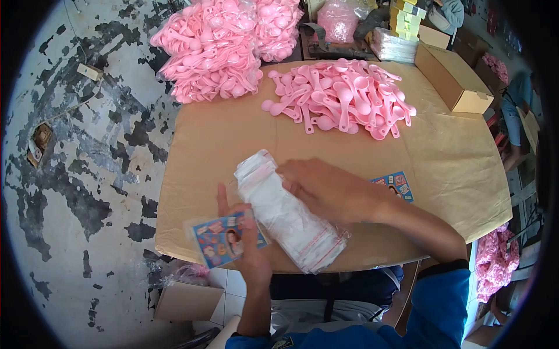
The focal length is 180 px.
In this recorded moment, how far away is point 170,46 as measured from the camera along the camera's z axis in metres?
0.350

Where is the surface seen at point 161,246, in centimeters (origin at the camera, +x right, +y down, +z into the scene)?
(-29.4, 19.1, 36.1)

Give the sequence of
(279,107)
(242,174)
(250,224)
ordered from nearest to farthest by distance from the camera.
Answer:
1. (250,224)
2. (242,174)
3. (279,107)

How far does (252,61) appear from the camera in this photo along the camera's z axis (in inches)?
17.48

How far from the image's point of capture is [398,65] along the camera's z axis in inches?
16.58

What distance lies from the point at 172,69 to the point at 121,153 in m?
0.557

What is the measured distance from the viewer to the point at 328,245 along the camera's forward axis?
0.265m

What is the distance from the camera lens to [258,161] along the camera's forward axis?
38.1 centimetres

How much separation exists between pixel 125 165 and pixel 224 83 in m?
0.695

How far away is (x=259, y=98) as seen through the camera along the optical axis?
0.477 m

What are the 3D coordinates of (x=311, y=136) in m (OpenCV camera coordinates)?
(0.082, -0.079, 0.395)

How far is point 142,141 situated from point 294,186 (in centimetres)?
95.9

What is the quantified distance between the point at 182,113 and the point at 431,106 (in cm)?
79.4

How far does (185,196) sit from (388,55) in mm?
790

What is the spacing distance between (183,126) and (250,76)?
0.262 m

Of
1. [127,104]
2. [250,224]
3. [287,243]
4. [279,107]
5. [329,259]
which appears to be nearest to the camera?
[250,224]

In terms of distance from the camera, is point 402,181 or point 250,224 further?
point 402,181

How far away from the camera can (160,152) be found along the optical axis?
909 millimetres

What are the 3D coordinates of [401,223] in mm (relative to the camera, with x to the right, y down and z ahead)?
(156, 65, 175)

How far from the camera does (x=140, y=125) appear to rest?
29.89 inches

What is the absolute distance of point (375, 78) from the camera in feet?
1.232
